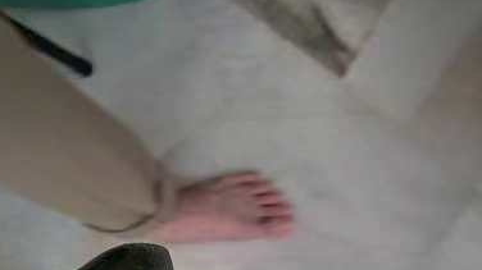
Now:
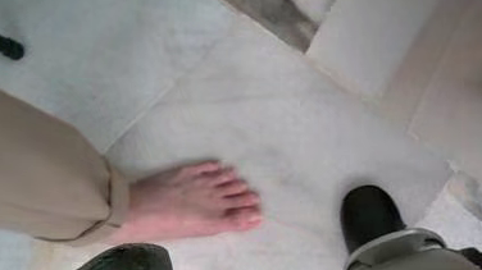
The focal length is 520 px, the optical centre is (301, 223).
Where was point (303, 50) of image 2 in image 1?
[340, 75]
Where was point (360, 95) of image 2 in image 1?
[392, 118]
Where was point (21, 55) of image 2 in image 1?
[90, 73]
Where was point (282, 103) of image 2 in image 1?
[319, 122]
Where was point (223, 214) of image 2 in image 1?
[259, 221]
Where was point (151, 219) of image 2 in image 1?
[193, 220]
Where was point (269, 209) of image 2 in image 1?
[302, 219]
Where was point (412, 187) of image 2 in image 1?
[436, 205]
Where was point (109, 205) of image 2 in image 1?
[157, 203]
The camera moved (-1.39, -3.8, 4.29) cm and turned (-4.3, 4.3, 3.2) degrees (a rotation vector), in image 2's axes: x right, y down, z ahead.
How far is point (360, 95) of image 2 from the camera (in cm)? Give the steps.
Match in image 1: (392, 118)
Lens distortion: small
With the camera's turn undone = (392, 118) rotated by (4.3, -4.3, -3.2) degrees = (346, 74)
Disparity in y = 74 - 95 = -21 px
Pixels from centre = 74 - 223 = -149 px
Depth = (focal length * move down - pixels from centre * move ahead) / disparity = (520 * (-3.8) - (-149) * 4.29) / (-21) = (-1976 - (-639.21)) / (-21) = -1336.79 / (-21) = 63.7 cm
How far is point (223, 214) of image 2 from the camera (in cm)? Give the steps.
Match in image 1: (259, 221)
Lens distortion: small
With the camera's turn undone = (259, 221) rotated by (4.3, -4.3, -3.2) degrees = (218, 185)
Disparity in y = 185 - 214 = -29 px
Pixels from centre = 185 - 223 = -38 px
Depth = (focal length * move down - pixels from centre * move ahead) / disparity = (520 * (-3.8) - (-38) * 4.29) / (-29) = (-1976 - (-163.02)) / (-29) = -1812.98 / (-29) = 62.5 cm
